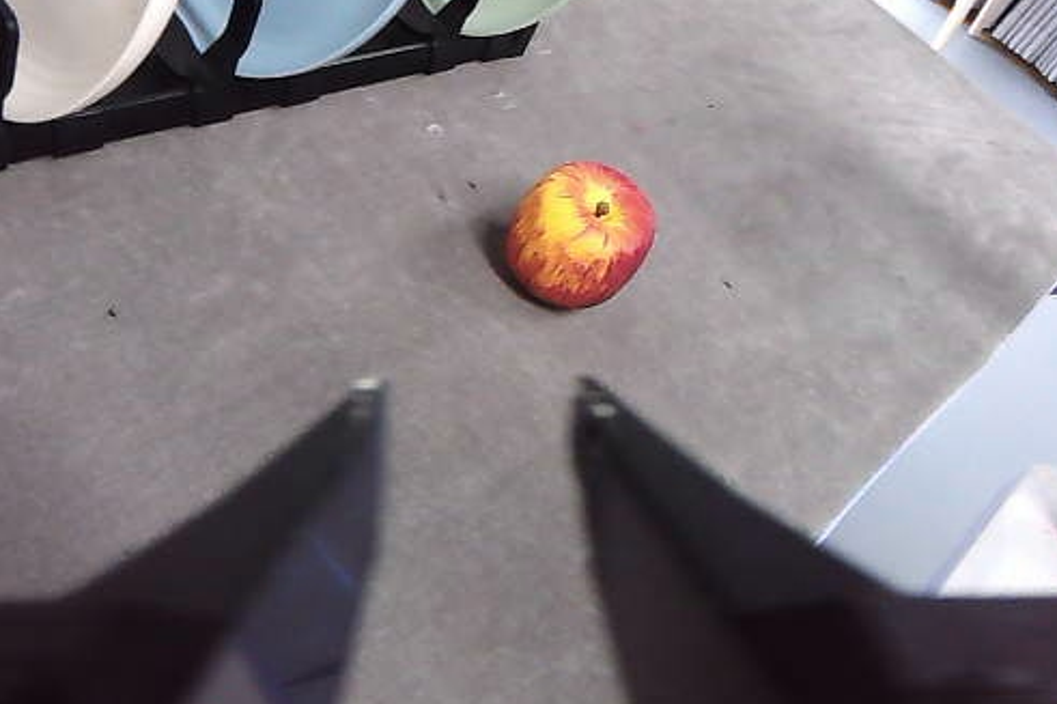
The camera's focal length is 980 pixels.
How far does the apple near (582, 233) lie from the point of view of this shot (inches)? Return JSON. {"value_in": 18.5}
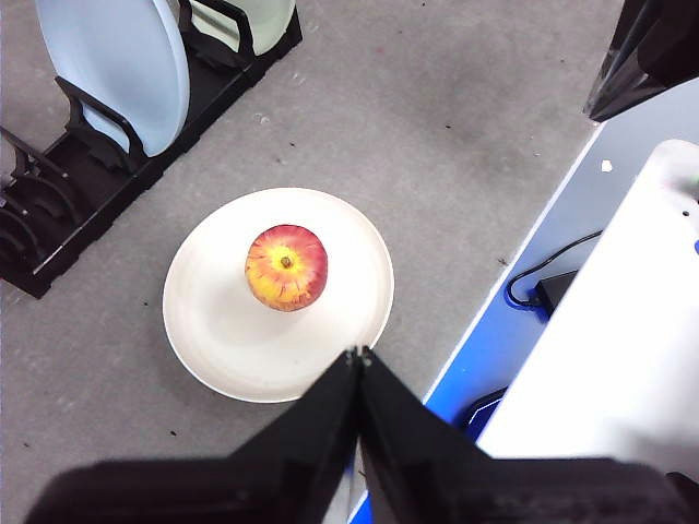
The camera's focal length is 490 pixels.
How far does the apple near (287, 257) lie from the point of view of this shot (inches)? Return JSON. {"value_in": 16.1}
